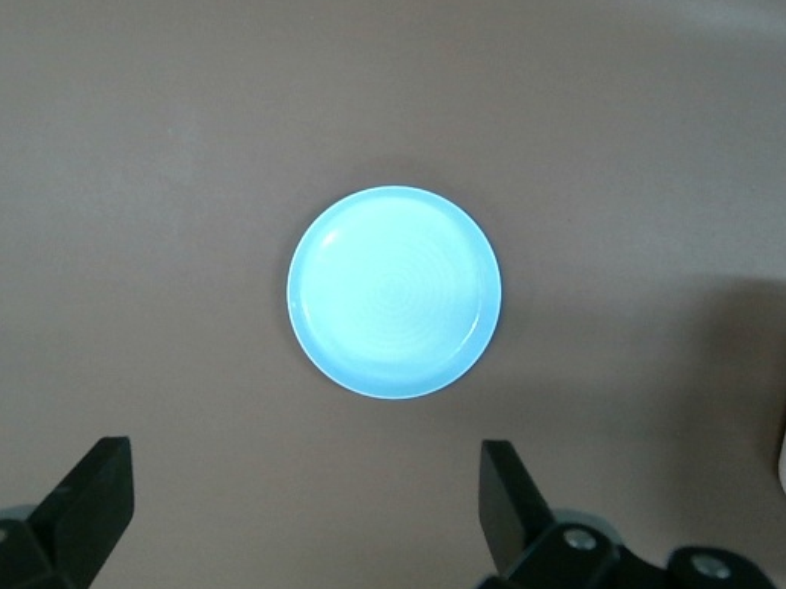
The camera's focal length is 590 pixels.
Figure out whether the blue plate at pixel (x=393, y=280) lies left or right of the hand. -> right
What is the projected distance from the fingertips to the blue plate along the approach direction, in centimetres? No need to be exact. -> 36
